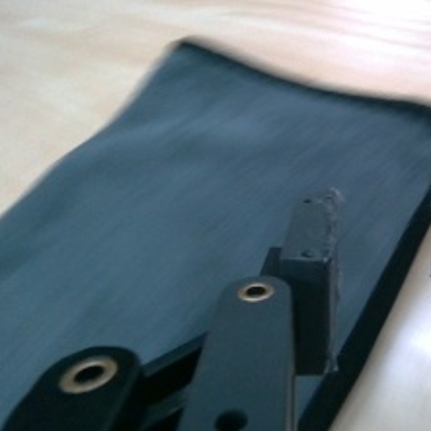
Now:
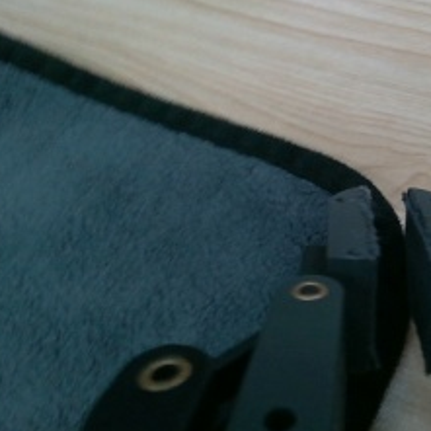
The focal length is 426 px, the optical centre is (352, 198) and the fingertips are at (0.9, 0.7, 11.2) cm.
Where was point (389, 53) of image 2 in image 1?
out of view
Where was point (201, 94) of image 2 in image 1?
[347, 80]
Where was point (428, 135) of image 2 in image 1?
out of view
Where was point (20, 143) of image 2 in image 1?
[226, 108]
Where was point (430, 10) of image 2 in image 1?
out of view
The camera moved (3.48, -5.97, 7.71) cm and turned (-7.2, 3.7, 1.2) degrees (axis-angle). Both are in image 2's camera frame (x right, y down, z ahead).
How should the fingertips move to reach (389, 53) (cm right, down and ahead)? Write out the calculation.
In image 1: out of view, so can't triangulate
Estimated depth ≈ 15.7 cm
Right of the camera = (x − centre x) × depth / focal length = (389 − 352) × 15.7 / 426 = 1.4 cm
Down from the camera = (y − centre y) × depth / focal length = (53 − 198) × 15.7 / 426 = -5.3 cm
From the fingertips = (right, down, depth) − fingertips = (1.4, -5.3, 15.7) − (0.9, 0.7, 11.2) = (0.5, -6.0, 4.5) cm
Would the fingertips close on that exact spot? no
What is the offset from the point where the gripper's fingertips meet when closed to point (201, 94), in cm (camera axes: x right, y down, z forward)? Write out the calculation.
In image 1: (347, 80)
Lens distortion: small
Corrected for the turn = (347, 80) rotated by (7.2, -3.7, -1.2) degrees = (315, 20)
Shift in x = 315 − 201 = 114 px
Pixels from centre = 315 − 352 = -37 px
Depth = (focal length × move right − pixels from centre × move ahead) / shift = (426 × 3.48 − (-37) × 7.71) / 114 = (1482.48 − (-285.27)) / 114 = 1767.75 / 114 = 15.5 cm
Right of the camera = (x − centre x) × depth / focal length = (201 − 352) × 15.5 / 426 = -5.5 cm
Down from the camera = (y − centre y) × depth / focal length = (94 − 198) × 15.5 / 426 = -3.8 cm
From the fingertips = (right, down, depth) − fingertips = (-5.5, -3.8, 15.5) − (0.9, 0.7, 11.2) = (-6.4, -4.5, 4.3) cm
Would the fingertips close on that exact spot? no
